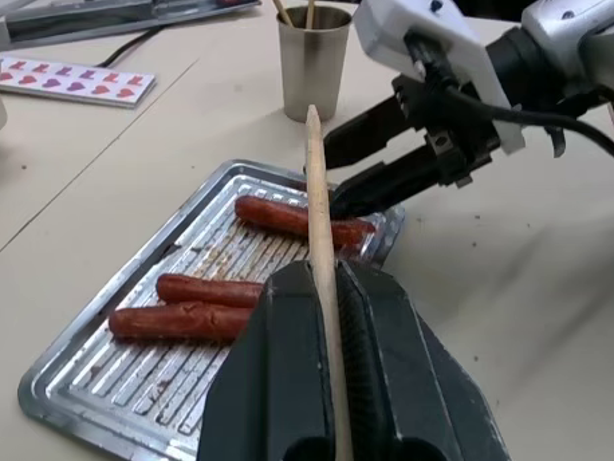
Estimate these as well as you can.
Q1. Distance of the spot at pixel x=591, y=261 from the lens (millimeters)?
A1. In camera coordinates, the spot at pixel x=591, y=261 has a depth of 339 millimeters.

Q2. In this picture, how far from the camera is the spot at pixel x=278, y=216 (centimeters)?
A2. From the viewpoint of this photo, the spot at pixel x=278, y=216 is 34.1 centimeters away.

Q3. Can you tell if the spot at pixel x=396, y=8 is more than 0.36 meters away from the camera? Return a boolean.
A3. false

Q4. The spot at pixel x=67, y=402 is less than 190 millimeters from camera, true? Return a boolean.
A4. false

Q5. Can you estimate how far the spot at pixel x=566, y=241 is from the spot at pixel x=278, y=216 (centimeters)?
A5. The estimated distance from the spot at pixel x=566, y=241 to the spot at pixel x=278, y=216 is 19.0 centimeters.

